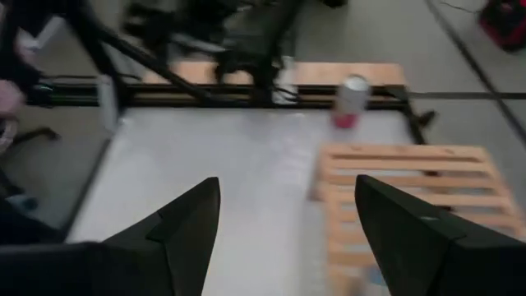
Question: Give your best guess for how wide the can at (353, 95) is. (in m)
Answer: Looks like 0.068 m.

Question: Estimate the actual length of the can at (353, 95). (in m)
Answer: Roughly 0.126 m.

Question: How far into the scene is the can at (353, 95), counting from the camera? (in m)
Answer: 0.565 m or so.

